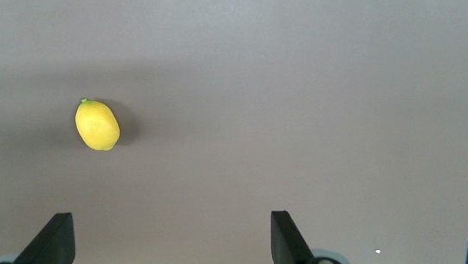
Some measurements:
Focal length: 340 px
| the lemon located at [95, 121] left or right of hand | Left. |
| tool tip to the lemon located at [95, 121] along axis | 14.1 in. |
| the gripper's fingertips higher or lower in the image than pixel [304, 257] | Higher. |
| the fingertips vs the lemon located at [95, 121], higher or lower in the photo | Lower. |
